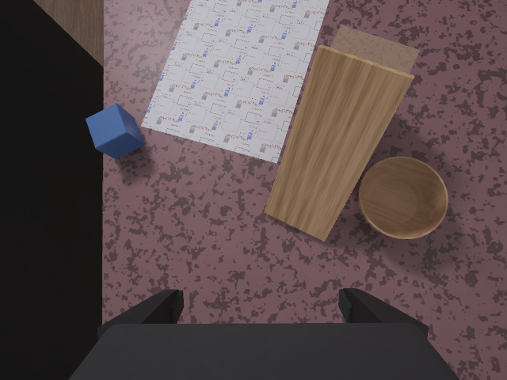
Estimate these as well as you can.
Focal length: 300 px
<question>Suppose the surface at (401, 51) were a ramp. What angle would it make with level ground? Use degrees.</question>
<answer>Approximately 0 degrees.</answer>
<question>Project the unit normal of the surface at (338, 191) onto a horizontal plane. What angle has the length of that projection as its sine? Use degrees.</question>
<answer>Approximately 46 degrees.</answer>
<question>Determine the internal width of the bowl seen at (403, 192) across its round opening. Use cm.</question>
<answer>Approximately 8.9 centimeters.</answer>
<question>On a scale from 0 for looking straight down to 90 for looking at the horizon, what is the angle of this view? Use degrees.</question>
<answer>Approximately 14 degrees.</answer>
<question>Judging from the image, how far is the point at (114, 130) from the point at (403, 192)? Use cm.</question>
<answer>Approximately 37.5 centimeters.</answer>
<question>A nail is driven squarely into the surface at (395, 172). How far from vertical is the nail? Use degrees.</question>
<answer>Approximately 46 degrees.</answer>
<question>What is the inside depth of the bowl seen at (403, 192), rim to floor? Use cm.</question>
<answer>Approximately 3.4 centimeters.</answer>
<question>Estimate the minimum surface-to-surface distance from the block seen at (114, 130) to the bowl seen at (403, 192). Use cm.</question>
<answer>Approximately 29.7 centimeters.</answer>
